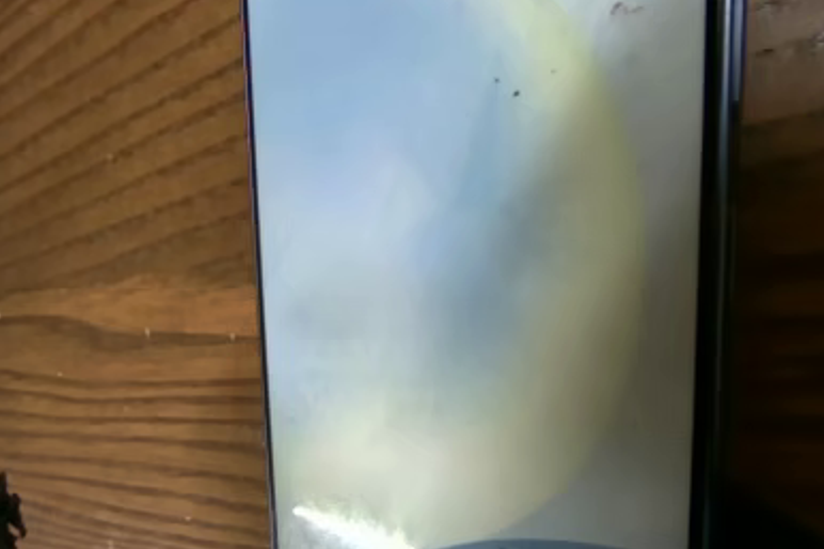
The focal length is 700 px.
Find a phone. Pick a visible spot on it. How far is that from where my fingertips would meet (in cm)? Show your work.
Where the fingertips would meet: pixel (355, 514), depth ~ 9.5 cm
Phone: pixel (494, 18), depth ~ 9.4 cm
Ahead = object depth - fingertip depth = 9.4 - 9.5 = -0.1 cm
Right of the fingertips ~ 1.9 cm
Down from the fingertips ~ -6.8 cm
Total distance = sqrt(ahead**2 + right**2 + down**2) = sqrt((-0.1)**2 + 1.9**2 + (-6.8)**2) = 7.1 cm
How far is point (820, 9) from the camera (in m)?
0.083
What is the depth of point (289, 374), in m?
0.117
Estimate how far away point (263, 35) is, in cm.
11.0
